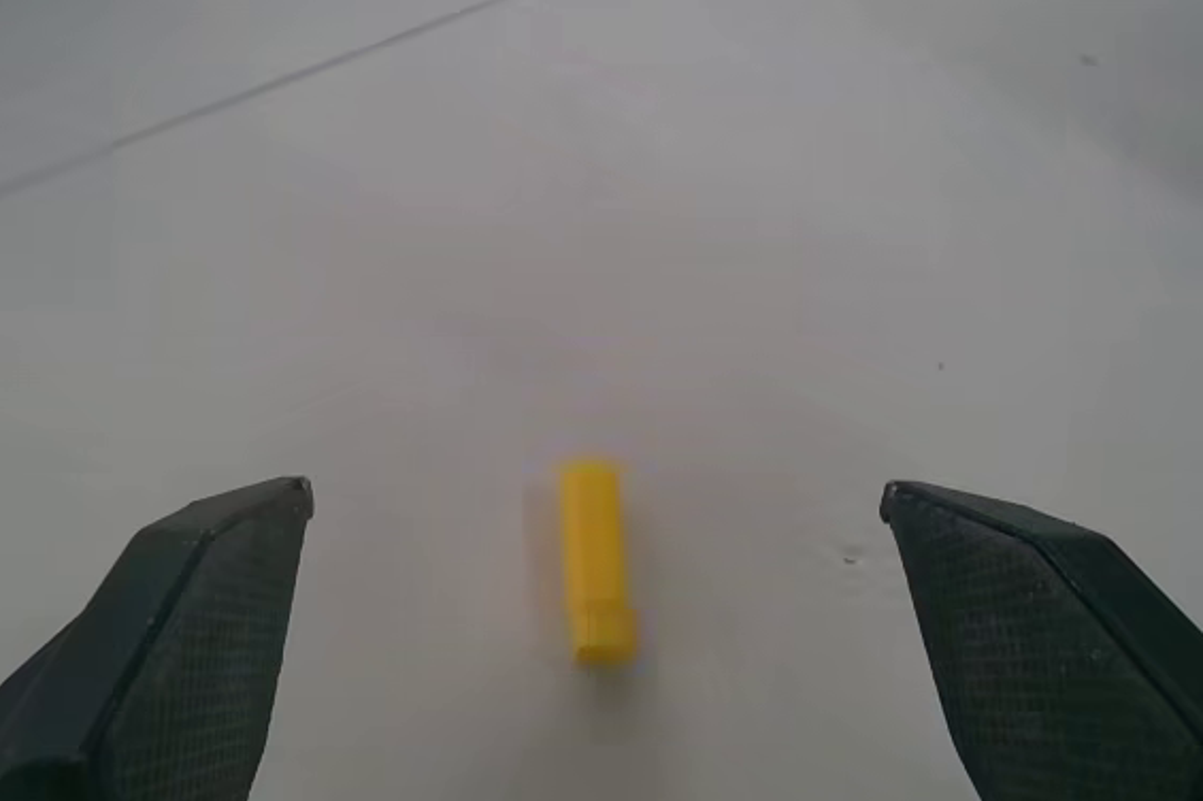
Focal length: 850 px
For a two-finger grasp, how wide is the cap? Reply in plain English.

For the cap, the width is 10 millimeters.

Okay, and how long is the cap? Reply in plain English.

Based on the photo, the length of the cap is estimated at 34 millimeters.

